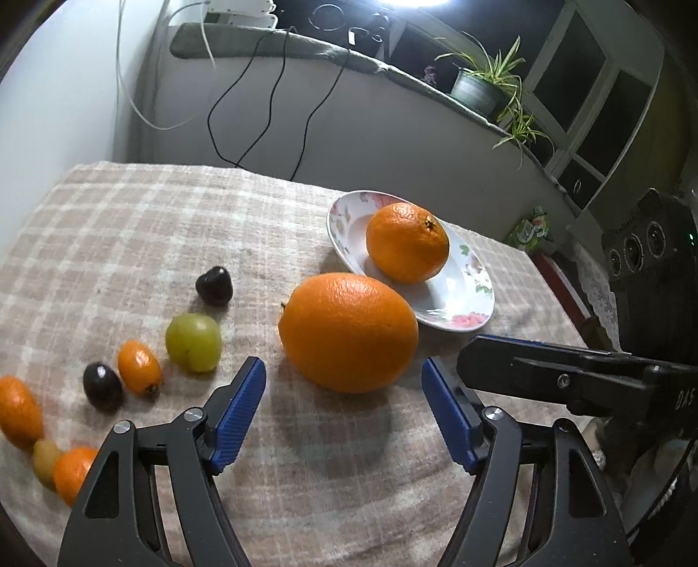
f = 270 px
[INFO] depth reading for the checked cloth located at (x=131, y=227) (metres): 0.168
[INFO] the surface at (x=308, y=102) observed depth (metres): 0.432
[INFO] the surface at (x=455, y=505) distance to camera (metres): 0.120
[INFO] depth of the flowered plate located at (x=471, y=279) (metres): 0.258
